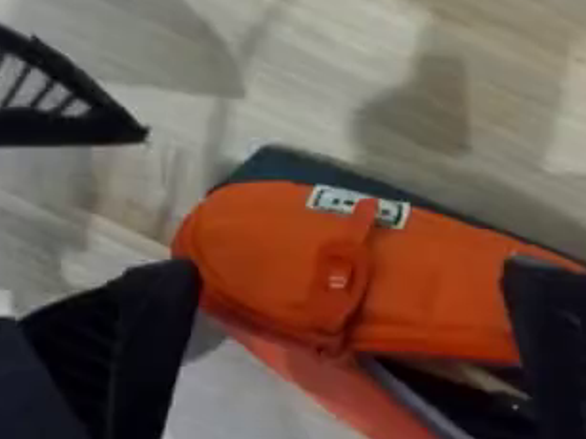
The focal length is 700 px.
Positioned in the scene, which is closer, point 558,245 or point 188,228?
point 188,228

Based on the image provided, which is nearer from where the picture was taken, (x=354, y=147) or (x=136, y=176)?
(x=354, y=147)

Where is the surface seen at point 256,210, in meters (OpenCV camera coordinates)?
(-0.013, -0.003, 0.261)

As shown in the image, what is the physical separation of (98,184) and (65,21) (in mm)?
71

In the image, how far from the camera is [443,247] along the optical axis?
0.24 meters

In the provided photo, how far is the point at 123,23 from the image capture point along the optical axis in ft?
1.00

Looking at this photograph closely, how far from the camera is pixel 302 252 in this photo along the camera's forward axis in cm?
23.5

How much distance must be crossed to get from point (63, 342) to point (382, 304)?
10.1cm

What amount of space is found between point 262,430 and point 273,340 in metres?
0.13

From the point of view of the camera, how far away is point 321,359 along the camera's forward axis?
220 millimetres

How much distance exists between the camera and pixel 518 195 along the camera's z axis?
29.0cm

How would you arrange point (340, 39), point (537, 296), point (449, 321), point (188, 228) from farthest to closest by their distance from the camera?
1. point (340, 39)
2. point (188, 228)
3. point (449, 321)
4. point (537, 296)

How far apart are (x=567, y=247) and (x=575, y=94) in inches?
2.54

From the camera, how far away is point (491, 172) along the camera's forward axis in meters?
0.29

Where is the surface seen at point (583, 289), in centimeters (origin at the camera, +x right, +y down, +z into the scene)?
(6.7, 1.6, 15.7)

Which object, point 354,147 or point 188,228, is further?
point 354,147

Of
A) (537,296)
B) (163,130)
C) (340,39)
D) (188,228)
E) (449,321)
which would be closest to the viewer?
(537,296)

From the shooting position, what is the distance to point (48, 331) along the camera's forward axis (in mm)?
150

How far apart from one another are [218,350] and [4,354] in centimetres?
19.8

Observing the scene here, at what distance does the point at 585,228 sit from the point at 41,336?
225mm

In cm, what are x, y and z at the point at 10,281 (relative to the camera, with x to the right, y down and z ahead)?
(-13.4, 3.0, 34.3)

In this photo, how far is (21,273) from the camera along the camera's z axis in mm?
341

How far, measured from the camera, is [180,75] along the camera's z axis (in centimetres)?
30.5
